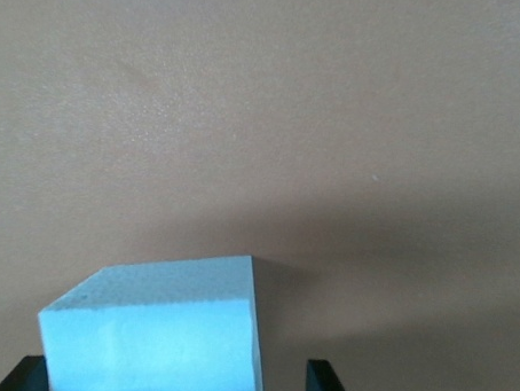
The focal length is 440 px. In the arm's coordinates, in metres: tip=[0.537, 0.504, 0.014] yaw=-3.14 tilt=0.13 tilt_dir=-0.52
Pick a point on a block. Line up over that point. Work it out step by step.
Block: pixel (152, 353)
Spot straight below the gripper: (181, 368)
Error right in the image ≈ 0.001 m
Error up in the image ≈ 0.024 m
Image right, in the arm's axes = (cos(yaw), sin(yaw)) = (cos(-3.14), sin(-3.14)) = (-1.000, -0.002)
Image up, in the arm's axes = (-sin(yaw), cos(yaw)) = (0.002, -1.000)
Move = error right × image right + error up × image up = 0.001 × (-1.000, -0.002) + 0.024 × (0.002, -1.000) = (-0.001, -0.024) m
Goal = tip + move = (0.537, 0.504) + (-0.001, -0.024) = (0.536, 0.480) m
Distance to move = √((-0.001)² + (-0.024)²) = 0.024 m
Lined up to begin with (within 0.02 m)? 0.024 ≥ 0.02, so no
